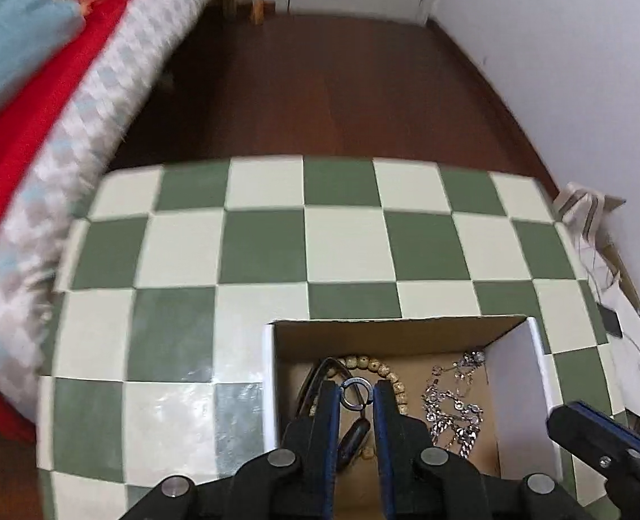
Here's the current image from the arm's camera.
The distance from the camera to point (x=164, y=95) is 45.6 in.
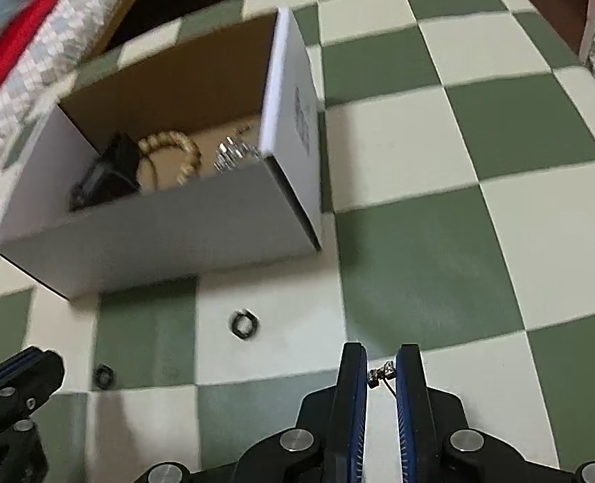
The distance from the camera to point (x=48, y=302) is 10.3 in.
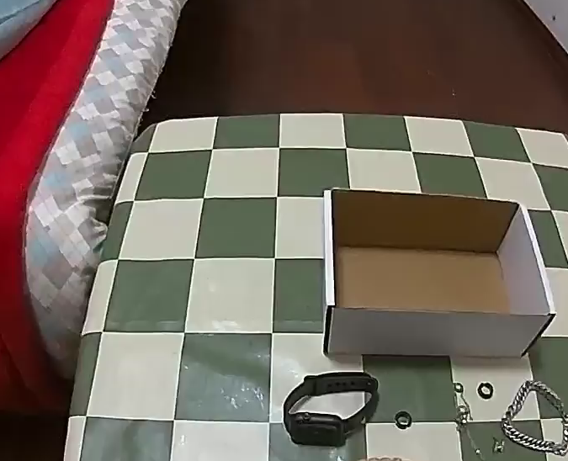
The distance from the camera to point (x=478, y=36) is 68.5 in.
